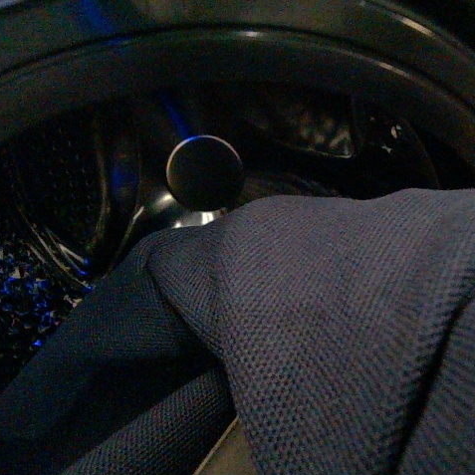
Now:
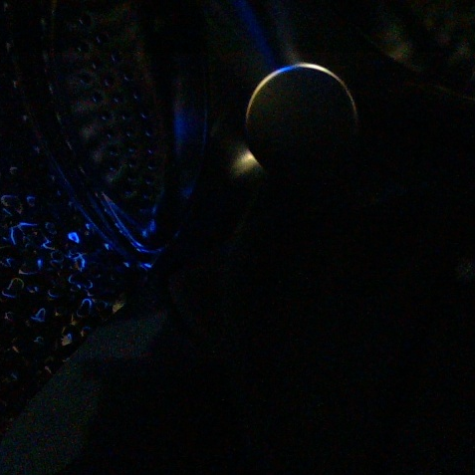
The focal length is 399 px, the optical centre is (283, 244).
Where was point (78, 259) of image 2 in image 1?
[36, 285]
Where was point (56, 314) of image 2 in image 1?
[27, 327]
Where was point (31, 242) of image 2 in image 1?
[1, 274]
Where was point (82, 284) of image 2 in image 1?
[41, 305]
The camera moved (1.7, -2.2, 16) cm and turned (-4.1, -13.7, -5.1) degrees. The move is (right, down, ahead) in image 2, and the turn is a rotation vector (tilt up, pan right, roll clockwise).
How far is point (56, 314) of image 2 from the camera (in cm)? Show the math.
Match in image 1: (27, 327)
Lens distortion: small
With the camera's turn undone = (27, 327) rotated by (4.1, 13.7, 5.1) degrees = (143, 274)
Disparity in x = 143 − 56 = 87 px
Pixels from centre = 143 − 283 = -140 px
Depth = (focal length × move right − pixels from centre × move ahead) / disparity = (399 × 1.7 − (-140) × 16) / 87 = (678.3 − (-2240)) / 87 = 2918.3 / 87 = 33.5 cm
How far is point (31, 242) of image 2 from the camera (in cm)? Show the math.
Match in image 1: (1, 274)
Lens distortion: small
With the camera's turn undone = (1, 274) rotated by (4.1, 13.7, 5.1) degrees = (125, 225)
Disparity in x = 125 − 31 = 94 px
Pixels from centre = 125 − 283 = -158 px
Depth = (focal length × move right − pixels from centre × move ahead) / disparity = (399 × 1.7 − (-158) × 16) / 94 = (678.3 − (-2528)) / 94 = 3206.3 / 94 = 34.1 cm
